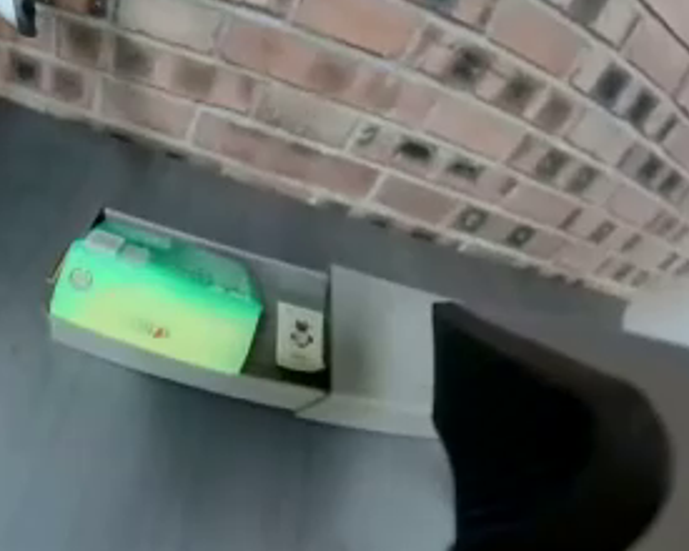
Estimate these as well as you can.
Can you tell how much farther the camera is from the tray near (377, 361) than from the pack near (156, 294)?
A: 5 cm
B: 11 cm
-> B
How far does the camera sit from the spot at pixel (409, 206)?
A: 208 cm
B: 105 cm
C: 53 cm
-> C
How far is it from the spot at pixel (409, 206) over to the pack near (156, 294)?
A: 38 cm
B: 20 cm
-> A
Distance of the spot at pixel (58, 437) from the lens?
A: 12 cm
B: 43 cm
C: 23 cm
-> C
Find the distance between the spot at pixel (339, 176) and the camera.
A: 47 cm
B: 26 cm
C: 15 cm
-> A
